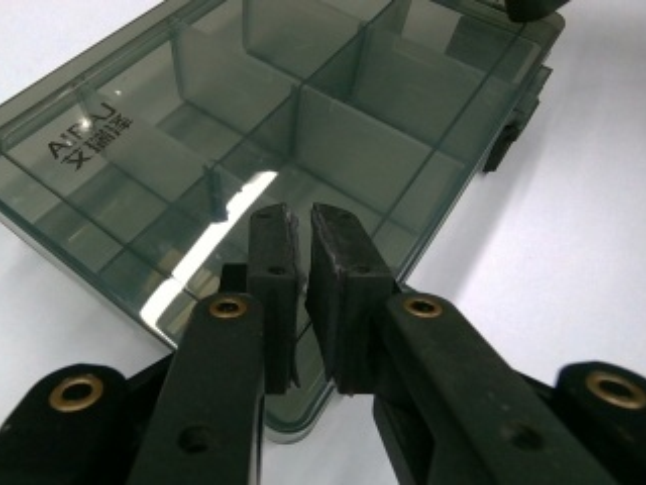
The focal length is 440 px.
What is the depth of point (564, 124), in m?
0.212
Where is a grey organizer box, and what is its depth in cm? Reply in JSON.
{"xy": [245, 106], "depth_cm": 18.1}
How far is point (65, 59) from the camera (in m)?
0.223
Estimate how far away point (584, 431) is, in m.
0.054
